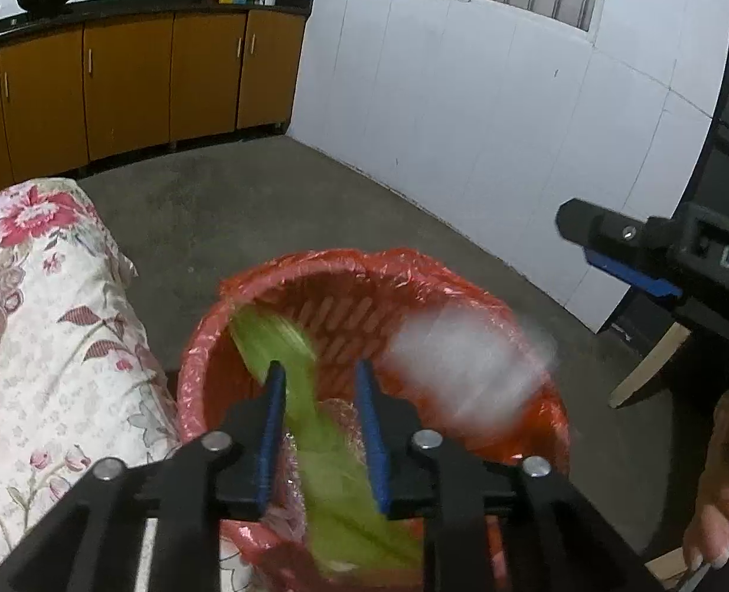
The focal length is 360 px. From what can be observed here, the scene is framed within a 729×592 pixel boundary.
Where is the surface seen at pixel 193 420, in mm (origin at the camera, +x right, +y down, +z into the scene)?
(-92, 70, 175)

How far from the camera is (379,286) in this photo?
1.094 feet

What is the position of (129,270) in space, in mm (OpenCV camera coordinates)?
(-337, -36, 443)

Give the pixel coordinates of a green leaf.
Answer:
(317, 430)

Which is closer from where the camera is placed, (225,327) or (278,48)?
(225,327)

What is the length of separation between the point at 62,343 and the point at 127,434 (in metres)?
0.09

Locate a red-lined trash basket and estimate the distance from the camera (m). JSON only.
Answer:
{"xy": [323, 306], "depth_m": 0.332}

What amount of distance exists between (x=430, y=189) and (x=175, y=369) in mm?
1242

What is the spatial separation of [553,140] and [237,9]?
1.50 m

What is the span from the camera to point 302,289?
0.30 metres

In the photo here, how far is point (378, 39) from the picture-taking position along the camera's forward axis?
4.437ft

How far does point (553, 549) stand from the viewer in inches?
1.86

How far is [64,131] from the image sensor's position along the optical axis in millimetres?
1006

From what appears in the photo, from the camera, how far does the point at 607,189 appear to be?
1.02 metres

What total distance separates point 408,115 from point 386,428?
159.0cm

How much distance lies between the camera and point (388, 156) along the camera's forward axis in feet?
5.26

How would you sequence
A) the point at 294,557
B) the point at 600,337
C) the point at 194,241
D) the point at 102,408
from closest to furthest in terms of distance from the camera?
1. the point at 294,557
2. the point at 102,408
3. the point at 194,241
4. the point at 600,337

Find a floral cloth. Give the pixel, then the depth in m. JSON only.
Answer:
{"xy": [46, 324], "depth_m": 0.183}

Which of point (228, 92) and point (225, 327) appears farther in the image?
point (228, 92)

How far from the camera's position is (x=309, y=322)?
1.094ft
